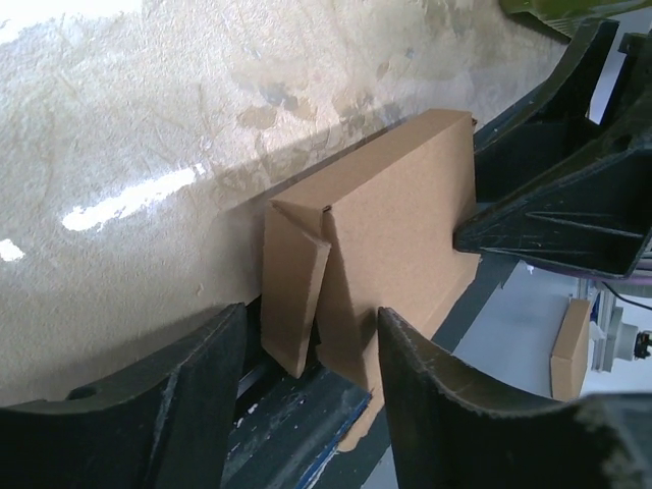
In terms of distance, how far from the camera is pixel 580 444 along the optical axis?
0.101ft

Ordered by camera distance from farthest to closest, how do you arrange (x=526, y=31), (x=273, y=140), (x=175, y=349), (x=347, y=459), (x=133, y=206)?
(x=526, y=31)
(x=347, y=459)
(x=273, y=140)
(x=133, y=206)
(x=175, y=349)

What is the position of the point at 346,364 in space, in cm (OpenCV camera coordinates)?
(0.6, 4.6, 15.8)

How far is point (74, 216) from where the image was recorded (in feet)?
0.356

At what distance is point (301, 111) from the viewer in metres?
0.167

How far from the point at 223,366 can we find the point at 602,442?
3.10 inches

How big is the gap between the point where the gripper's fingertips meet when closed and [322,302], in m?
0.006

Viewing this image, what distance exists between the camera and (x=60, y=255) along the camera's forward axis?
4.22 inches

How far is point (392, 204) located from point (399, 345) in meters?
0.065

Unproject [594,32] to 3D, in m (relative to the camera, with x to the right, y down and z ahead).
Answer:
(0.132, -0.109, 0.198)

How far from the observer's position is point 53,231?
10.5cm

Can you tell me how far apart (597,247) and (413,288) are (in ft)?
0.319

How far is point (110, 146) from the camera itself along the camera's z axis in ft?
0.370

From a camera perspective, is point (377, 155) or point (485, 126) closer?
point (377, 155)

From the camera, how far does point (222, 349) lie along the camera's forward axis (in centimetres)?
9.8

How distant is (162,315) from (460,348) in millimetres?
268

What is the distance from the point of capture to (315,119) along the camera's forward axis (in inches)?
6.87

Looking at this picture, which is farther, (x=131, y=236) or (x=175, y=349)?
(x=131, y=236)

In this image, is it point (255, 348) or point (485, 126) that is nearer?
point (255, 348)

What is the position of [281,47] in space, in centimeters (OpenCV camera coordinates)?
(-2.0, -7.8, 15.4)

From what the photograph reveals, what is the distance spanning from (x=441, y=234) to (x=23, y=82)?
0.533 ft

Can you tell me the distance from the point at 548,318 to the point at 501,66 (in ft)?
1.393

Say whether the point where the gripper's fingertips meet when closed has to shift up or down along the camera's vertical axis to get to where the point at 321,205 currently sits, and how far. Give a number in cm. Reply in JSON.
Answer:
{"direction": "up", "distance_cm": 3.8}

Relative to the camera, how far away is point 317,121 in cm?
17.6

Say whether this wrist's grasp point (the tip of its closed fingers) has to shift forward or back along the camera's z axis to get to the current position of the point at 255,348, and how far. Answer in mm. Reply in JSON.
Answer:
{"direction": "forward", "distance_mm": 19}

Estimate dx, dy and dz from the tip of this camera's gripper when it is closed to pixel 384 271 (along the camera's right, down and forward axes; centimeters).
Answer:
(2.8, -1.5, 0.5)

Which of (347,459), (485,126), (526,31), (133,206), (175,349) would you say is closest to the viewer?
(175,349)
